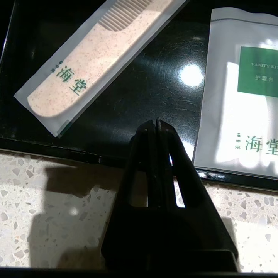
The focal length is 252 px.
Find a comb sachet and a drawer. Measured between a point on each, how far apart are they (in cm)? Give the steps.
Comb sachet: pixel (88, 66), depth ≈ 15.5 cm
Drawer: pixel (157, 89), depth ≈ 15.5 cm
Difference across the image ≈ 4.5 cm
Depth difference = 15.5 − 15.5 = 0.0 cm
Straight-line distance = √(difference across the image² + depth difference²) = √(4.5² + 0.0²) = 4.5 cm
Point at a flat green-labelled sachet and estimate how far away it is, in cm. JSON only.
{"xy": [259, 96], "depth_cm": 14.2}
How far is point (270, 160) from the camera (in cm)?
13.6
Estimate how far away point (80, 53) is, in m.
0.157
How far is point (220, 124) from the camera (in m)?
0.143
